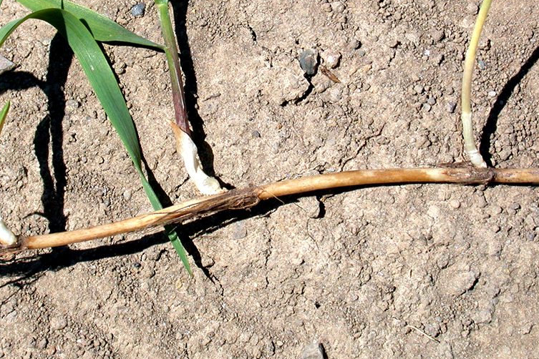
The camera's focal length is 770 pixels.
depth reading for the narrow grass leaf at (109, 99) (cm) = 18.2
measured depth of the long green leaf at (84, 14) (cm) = 19.1
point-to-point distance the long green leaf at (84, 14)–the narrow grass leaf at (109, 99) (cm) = 2.4
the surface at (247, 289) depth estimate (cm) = 18.6
